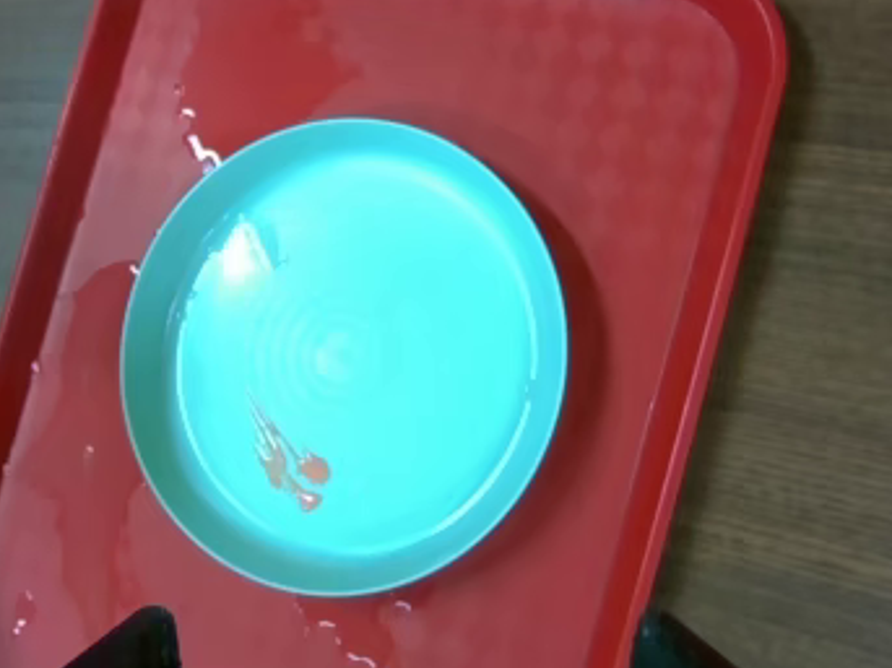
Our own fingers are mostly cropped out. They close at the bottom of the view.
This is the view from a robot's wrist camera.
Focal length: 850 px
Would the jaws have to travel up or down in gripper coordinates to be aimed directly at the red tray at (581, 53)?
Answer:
up
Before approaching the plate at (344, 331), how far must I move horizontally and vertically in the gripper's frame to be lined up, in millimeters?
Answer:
left by 25, down by 68
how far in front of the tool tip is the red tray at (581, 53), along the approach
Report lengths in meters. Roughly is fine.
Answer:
0.27
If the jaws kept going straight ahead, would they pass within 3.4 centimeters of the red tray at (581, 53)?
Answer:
Nope
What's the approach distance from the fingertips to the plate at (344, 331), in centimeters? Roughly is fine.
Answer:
24
